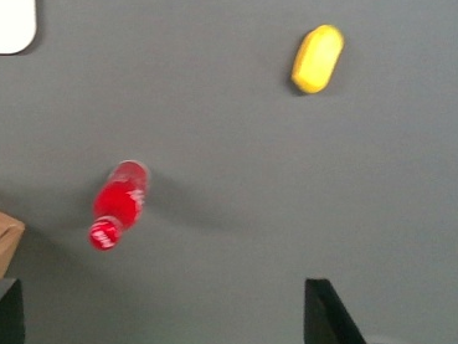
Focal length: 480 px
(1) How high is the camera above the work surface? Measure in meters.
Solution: 0.614 m.
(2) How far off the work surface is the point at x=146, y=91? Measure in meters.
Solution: 0.000 m.
